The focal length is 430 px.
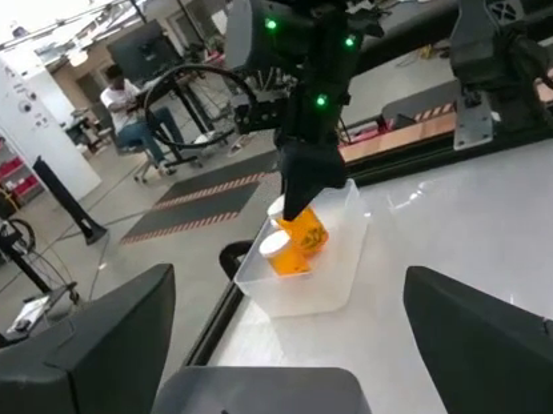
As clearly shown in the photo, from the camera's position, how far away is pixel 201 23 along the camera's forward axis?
15.838 feet

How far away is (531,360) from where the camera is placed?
0.068 m

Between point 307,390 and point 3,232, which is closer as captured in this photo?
point 307,390

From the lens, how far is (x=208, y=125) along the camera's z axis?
16.532ft

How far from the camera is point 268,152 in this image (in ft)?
12.491

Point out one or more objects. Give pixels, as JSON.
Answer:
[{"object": "see-through bin", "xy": [316, 264]}]

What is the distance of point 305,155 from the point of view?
38.2 cm

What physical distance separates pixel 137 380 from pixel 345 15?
0.387 metres

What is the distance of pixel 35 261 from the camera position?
3.734 m

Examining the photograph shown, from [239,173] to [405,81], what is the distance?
1.510 meters

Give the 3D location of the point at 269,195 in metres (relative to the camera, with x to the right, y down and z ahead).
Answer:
(-0.053, -0.085, 3.044)

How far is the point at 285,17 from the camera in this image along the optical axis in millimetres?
365

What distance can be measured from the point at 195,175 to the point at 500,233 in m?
4.062

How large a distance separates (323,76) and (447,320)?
349 millimetres

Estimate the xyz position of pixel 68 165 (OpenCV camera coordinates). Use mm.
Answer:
(-2385, -474, 4804)

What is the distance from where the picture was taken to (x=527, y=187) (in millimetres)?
498

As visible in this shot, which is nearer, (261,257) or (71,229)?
(261,257)

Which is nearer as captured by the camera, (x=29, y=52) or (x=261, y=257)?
(x=261, y=257)
